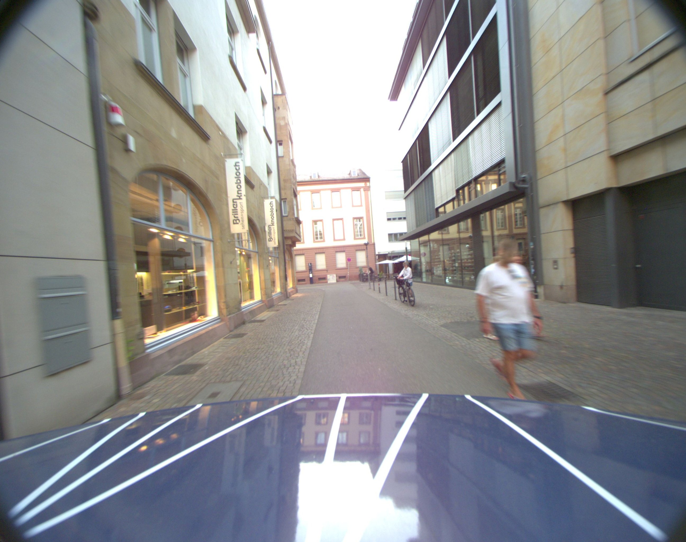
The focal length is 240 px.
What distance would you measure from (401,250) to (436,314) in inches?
995

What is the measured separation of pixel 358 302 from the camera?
12.1 m

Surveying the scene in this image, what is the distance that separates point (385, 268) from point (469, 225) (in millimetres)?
21258

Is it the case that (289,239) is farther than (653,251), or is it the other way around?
(289,239)

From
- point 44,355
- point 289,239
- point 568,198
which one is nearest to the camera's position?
point 44,355

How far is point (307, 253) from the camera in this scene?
105 feet

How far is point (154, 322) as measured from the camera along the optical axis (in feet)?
15.3

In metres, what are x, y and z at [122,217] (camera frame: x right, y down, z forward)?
(-3.26, -0.82, 3.54)

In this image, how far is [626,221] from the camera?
241 inches

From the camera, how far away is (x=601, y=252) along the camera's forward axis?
6.54 meters

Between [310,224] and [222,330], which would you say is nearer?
[222,330]

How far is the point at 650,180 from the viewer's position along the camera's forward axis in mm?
5407

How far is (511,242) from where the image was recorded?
36.1 ft

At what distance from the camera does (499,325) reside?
273 centimetres

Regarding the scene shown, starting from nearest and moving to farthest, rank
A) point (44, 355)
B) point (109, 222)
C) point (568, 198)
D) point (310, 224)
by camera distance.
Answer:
1. point (44, 355)
2. point (109, 222)
3. point (568, 198)
4. point (310, 224)

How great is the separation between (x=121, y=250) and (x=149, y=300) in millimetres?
1574

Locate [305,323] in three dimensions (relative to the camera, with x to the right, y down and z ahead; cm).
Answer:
(-127, 162, 778)

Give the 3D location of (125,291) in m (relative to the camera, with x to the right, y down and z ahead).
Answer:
(-3.14, 0.26, 3.46)

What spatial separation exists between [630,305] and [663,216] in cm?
221

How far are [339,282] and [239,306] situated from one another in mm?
23522

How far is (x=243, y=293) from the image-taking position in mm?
10159

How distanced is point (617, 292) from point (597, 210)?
2247mm

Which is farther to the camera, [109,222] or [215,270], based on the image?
[215,270]
